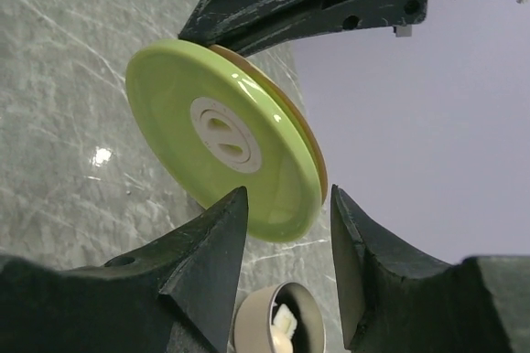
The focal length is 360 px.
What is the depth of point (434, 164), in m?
0.670
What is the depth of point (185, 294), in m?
0.073
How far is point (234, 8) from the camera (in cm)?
15.2
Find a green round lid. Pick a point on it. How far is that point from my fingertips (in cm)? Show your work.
Where the fingertips would meet: pixel (286, 196), depth ≈ 14.9 cm
Green round lid: pixel (216, 130), depth ≈ 16.3 cm
Forward = object depth − fingertip depth = 16.3 − 14.9 = 1.4 cm
Right of the fingertips ≈ -3.2 cm
Down from the fingertips ≈ -2.8 cm
Distance = √(forward² + right² + down²) = √(1.4² + (-3.2)² + (-2.8)²) = 4.5 cm
